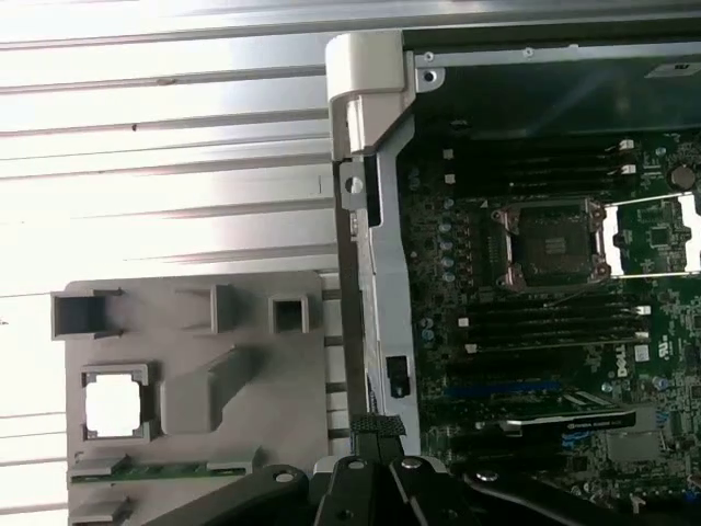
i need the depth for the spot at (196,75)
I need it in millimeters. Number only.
377
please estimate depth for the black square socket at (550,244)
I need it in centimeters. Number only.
36.2
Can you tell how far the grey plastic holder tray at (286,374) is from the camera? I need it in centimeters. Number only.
36.4
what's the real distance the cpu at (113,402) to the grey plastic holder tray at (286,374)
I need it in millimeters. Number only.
139
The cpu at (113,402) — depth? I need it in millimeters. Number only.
343
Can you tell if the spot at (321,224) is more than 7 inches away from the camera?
Yes
